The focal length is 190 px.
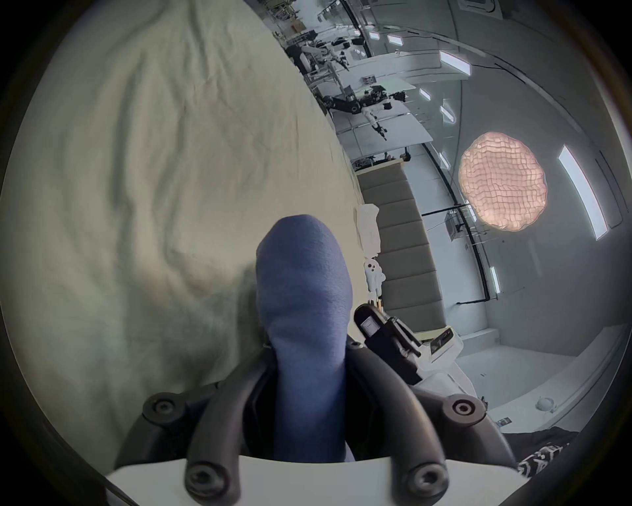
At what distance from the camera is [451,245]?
17.472 ft

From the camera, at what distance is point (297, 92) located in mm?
447

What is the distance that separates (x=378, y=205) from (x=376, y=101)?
1960 mm

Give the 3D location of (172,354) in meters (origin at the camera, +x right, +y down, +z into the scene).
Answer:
(-0.084, 0.059, 0.077)

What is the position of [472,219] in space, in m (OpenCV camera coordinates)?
(5.513, -1.190, 5.000)

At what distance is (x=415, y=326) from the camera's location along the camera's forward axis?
875mm

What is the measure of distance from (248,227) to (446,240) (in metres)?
6.974

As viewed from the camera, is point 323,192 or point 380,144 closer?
point 323,192

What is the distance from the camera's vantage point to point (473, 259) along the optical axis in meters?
4.805

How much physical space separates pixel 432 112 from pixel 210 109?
9010 mm

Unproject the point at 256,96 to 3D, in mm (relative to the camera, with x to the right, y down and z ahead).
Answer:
(-94, -246, 214)

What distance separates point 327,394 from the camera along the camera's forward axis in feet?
0.214

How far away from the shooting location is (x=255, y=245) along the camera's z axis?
6.81 inches

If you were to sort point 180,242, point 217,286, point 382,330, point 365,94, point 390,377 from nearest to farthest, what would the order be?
point 390,377 < point 180,242 < point 217,286 < point 382,330 < point 365,94

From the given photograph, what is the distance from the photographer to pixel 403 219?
3.480ft

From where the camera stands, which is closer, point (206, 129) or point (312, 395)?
point (312, 395)

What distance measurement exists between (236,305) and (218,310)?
0.018m

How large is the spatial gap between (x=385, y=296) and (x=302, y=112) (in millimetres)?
949

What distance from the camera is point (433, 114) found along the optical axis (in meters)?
5.255

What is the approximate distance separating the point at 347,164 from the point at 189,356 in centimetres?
114.0

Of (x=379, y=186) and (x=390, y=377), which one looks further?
(x=379, y=186)

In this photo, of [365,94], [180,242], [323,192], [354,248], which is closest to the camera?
[180,242]

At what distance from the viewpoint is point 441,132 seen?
571.0 centimetres
